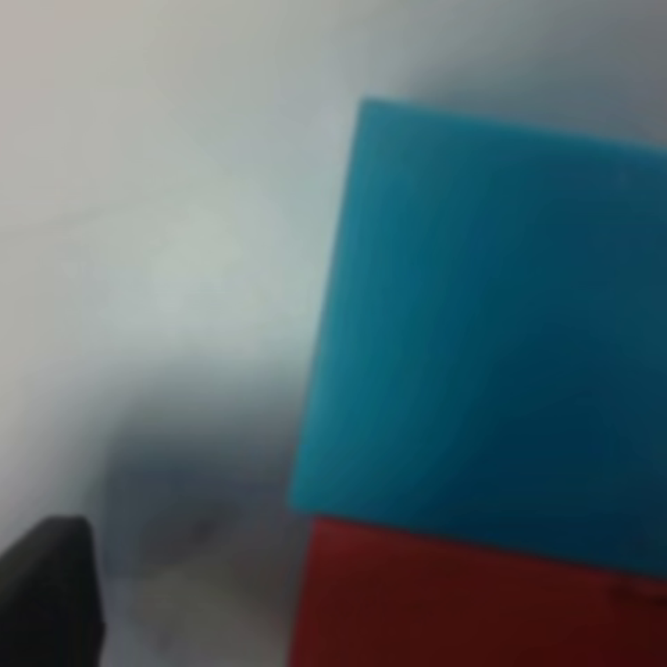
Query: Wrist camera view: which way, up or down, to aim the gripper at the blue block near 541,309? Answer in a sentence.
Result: For pointing at the blue block near 541,309, the required shift in the wrist image is up.
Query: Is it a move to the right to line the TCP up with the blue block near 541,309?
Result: Yes
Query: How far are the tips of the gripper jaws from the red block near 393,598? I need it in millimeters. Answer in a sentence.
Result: The red block near 393,598 lies roughly 32 millimeters from the fingertips.
